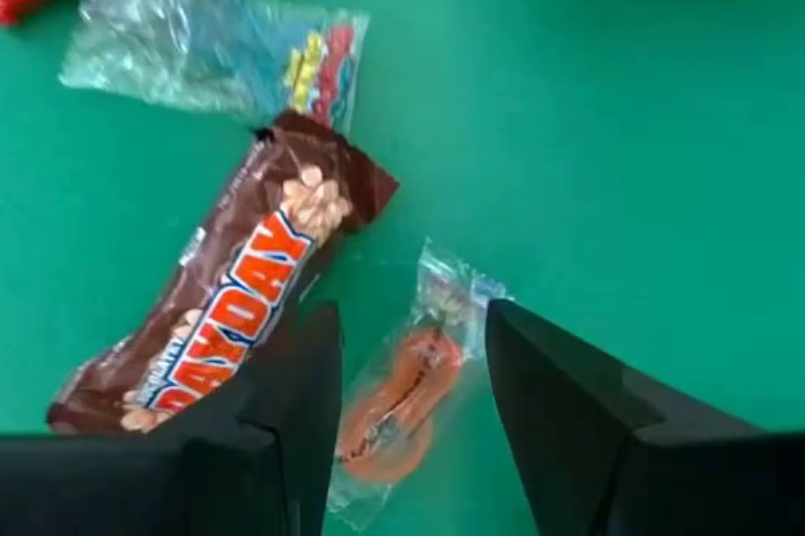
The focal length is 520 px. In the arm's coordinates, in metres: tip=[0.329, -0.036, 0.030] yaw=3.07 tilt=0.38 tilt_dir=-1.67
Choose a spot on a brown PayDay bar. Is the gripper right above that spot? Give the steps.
Brown PayDay bar: pixel (308, 190)
Spot straight below the gripper: (397, 314)
Gap right in the image ≈ -0.022 m
Gap up in the image ≈ 0.031 m
Image right, in the arm's axes = (cos(yaw), sin(yaw)) = (cos(3.07), sin(3.07)) = (-0.997, 0.072)
Image up, in the arm's axes = (-sin(yaw), cos(yaw)) = (-0.072, -0.997)
Move = gap right × image right + gap up × image up = -0.022 × (-0.997, 0.072) + 0.031 × (-0.072, -0.997) = (0.020, -0.032) m
Goal = tip + move = (0.329, -0.036) + (0.020, -0.032) = (0.349, -0.068) m
Length of the move = √(0.020² + (-0.032)²) = 0.038 m
Lined up (within 0.02 m)? 0.038 ≥ 0.02, so no
